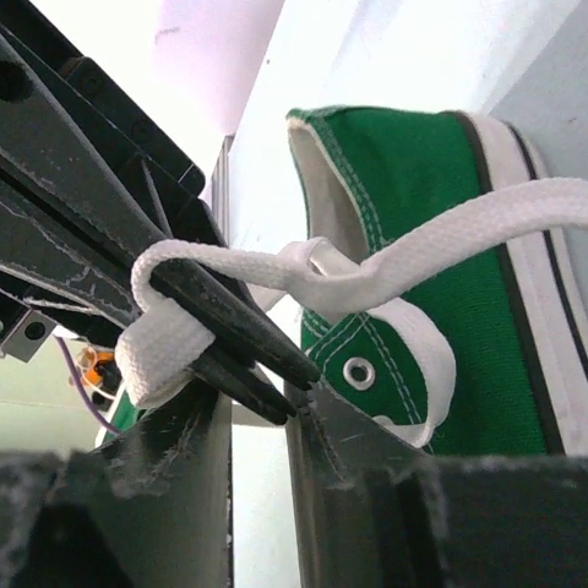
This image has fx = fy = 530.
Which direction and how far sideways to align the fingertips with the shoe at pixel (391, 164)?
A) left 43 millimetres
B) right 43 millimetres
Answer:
B)
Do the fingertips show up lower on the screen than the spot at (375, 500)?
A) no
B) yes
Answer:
A)
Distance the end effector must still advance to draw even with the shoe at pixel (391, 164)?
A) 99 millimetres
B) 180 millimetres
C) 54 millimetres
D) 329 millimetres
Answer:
C)
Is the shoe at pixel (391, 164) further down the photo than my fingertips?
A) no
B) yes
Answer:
A)
